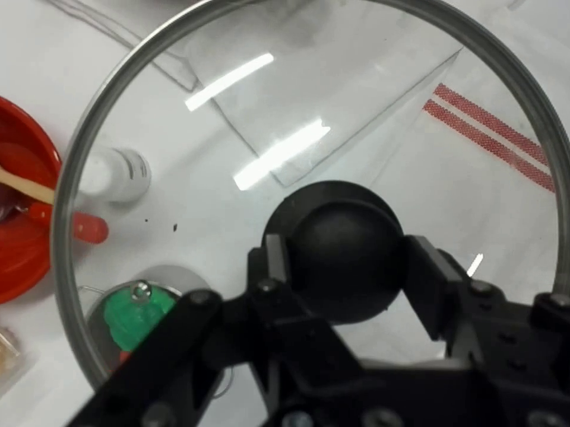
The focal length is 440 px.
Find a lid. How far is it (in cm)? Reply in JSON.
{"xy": [325, 102], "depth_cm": 35.5}
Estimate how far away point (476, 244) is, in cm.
35.4
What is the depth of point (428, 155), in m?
0.351
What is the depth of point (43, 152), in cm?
34.9
